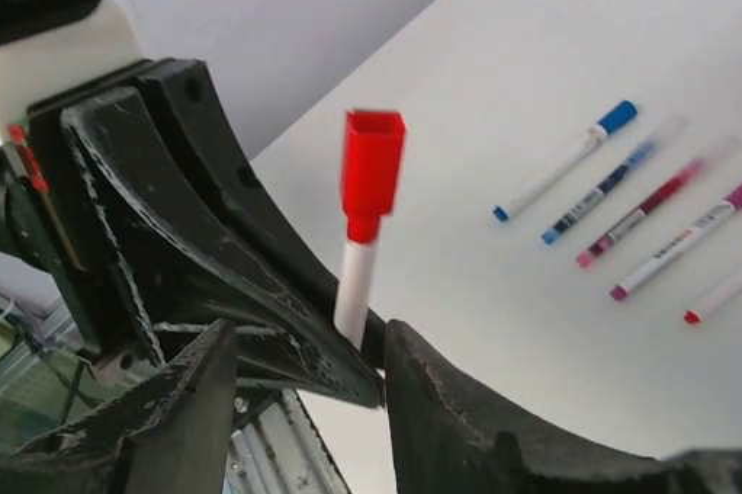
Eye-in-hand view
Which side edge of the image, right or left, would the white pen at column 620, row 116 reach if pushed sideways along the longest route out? Left
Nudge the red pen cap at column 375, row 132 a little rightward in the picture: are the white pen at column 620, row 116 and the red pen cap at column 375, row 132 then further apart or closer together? Closer together
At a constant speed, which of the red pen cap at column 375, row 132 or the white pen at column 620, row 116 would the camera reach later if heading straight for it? The white pen
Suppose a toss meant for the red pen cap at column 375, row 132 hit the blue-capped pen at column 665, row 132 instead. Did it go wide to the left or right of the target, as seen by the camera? Right
